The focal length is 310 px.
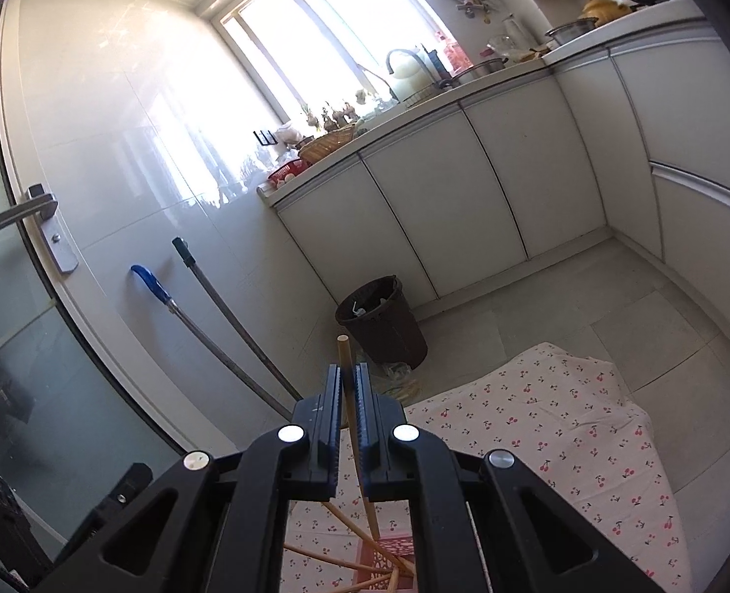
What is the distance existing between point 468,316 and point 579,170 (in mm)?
741

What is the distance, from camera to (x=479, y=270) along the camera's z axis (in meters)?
1.142

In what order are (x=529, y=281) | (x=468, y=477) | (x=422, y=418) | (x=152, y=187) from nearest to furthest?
(x=468, y=477) → (x=422, y=418) → (x=152, y=187) → (x=529, y=281)

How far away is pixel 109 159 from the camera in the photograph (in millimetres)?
508

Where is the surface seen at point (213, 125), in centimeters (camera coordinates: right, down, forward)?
(-59.4, -68.9, 96.9)

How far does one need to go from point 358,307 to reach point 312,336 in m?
0.210

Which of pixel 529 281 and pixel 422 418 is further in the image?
pixel 529 281

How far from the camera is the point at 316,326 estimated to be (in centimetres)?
110.6

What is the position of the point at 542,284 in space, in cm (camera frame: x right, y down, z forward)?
(69.7, -4.8, 105.1)

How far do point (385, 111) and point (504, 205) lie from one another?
80.4 centimetres

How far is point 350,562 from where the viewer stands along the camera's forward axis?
1.074 feet

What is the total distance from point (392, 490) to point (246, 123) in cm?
155.2

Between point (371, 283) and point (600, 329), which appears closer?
point (600, 329)

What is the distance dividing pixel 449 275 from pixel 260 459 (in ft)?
3.836

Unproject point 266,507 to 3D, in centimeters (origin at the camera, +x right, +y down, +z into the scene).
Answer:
(-2.0, 4.3, 4.9)

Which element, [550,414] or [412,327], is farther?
[412,327]

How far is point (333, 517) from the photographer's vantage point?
0.420 metres

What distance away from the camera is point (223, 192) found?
0.912 meters

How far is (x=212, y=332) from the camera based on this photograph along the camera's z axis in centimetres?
67.7

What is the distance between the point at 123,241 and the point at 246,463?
2.300 ft

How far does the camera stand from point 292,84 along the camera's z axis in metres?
1.458

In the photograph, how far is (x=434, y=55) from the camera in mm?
1122

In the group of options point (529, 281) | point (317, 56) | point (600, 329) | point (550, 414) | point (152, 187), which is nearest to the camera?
point (550, 414)
